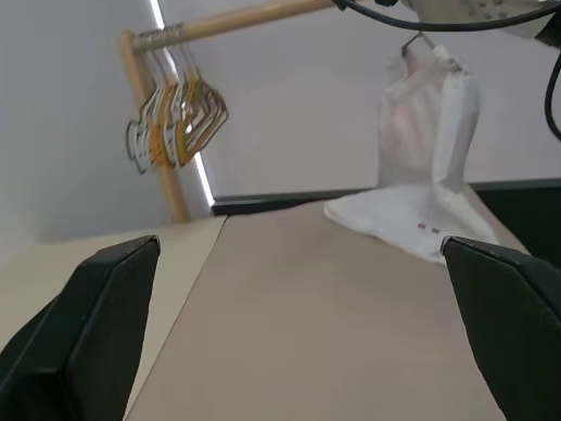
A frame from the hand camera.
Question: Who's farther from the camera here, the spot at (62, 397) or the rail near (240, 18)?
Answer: rail near (240, 18)

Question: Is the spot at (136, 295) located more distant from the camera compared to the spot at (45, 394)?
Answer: yes

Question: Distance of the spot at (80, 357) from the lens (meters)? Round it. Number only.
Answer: 0.06

